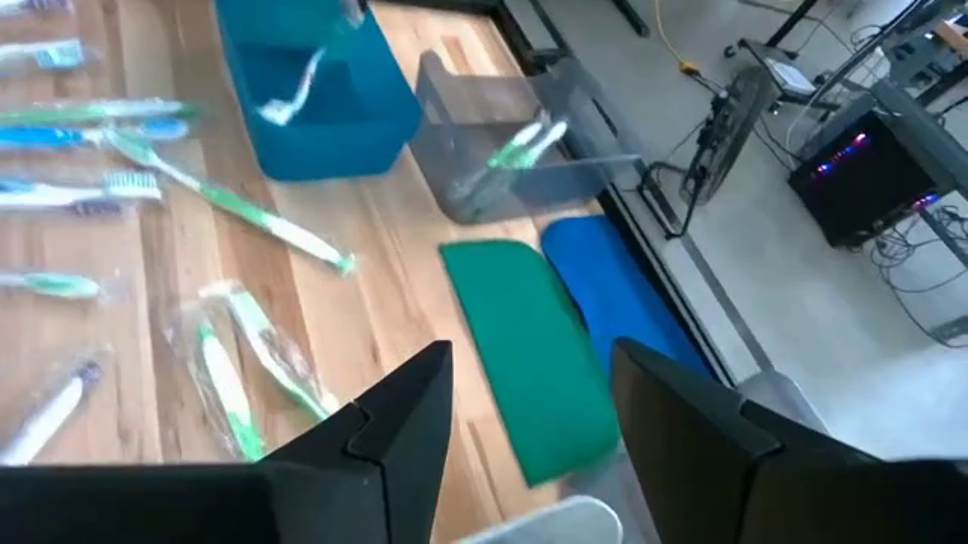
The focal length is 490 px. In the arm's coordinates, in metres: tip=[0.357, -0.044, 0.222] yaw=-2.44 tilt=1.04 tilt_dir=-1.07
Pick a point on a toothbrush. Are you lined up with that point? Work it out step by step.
Toothbrush: pixel (132, 145)
Going straight down, the gripper lands at: (386, 527)
Error right in the picture ≈ -0.218 m
Error up in the picture ≈ 0.230 m
Picture right, in the arm's axes = (cos(yaw), sin(yaw)) = (cos(-2.44), sin(-2.44)) = (-0.764, -0.645)
Picture up, in the arm's axes = (-sin(yaw), cos(yaw)) = (0.645, -0.764)
Move = error right * picture right + error up * picture up = -0.218 * (-0.764, -0.645) + 0.230 * (0.645, -0.764) = (0.315, -0.035) m
Goal = tip + move = (0.357, -0.044) + (0.315, -0.035) = (0.672, -0.079) m
Distance to move = sqrt(0.315^2 + (-0.035)^2) = 0.317 m
Lined up (within 0.02 m)? 0.317 >= 0.02, so no
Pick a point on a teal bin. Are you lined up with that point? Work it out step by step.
Teal bin: pixel (341, 141)
Going straight down, the gripper lands at: (386, 527)
Error right in the picture ≈ -0.077 m
Error up in the picture ≈ 0.248 m
Picture right, in the arm's axes = (cos(yaw), sin(yaw)) = (cos(-2.44), sin(-2.44)) = (-0.764, -0.645)
Picture up, in the arm's axes = (-sin(yaw), cos(yaw)) = (0.645, -0.764)
Move = error right * picture right + error up * picture up = -0.077 * (-0.764, -0.645) + 0.248 * (0.645, -0.764) = (0.219, -0.140) m
Goal = tip + move = (0.357, -0.044) + (0.219, -0.140) = (0.576, -0.184) m
Distance to move = sqrt(0.219^2 + (-0.140)^2) = 0.260 m
Lined up (within 0.02 m)? 0.260 >= 0.02, so no
